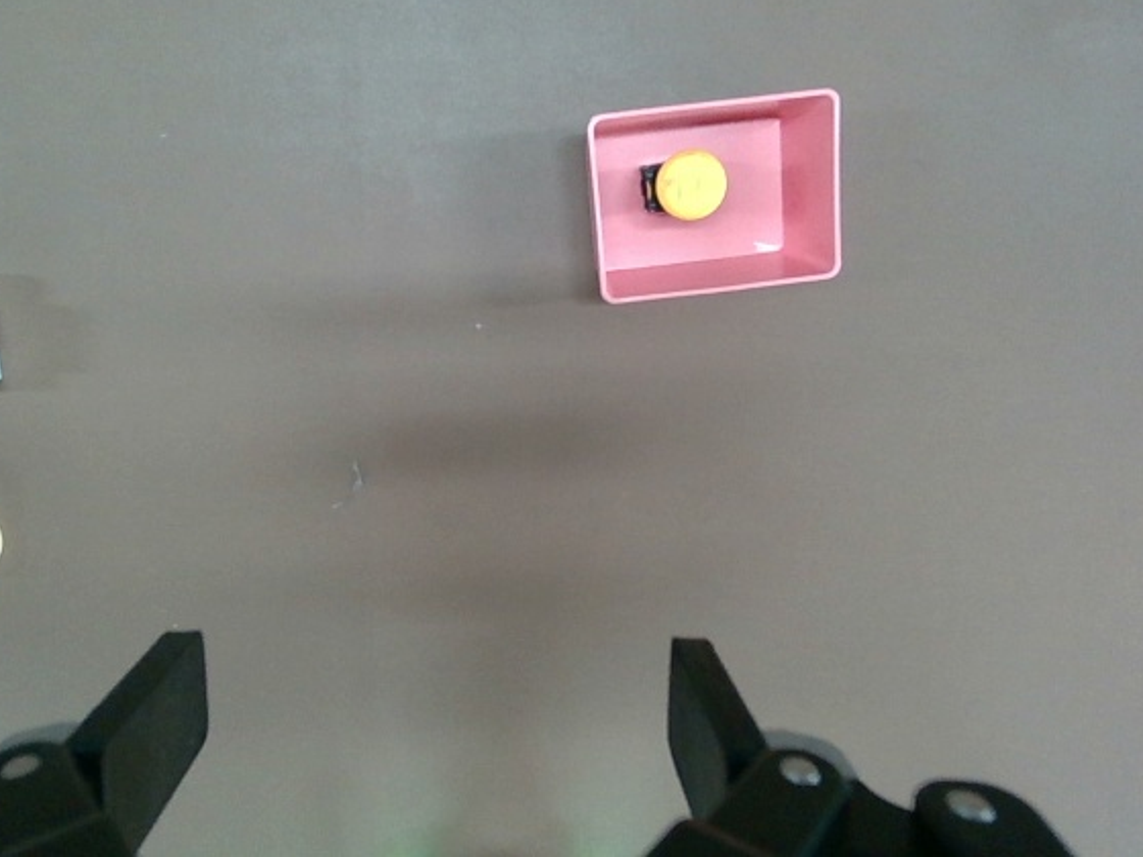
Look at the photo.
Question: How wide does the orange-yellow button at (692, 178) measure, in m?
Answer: 0.038 metres, roughly.

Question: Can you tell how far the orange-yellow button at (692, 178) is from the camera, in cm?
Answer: I'd estimate 43.6 centimetres.

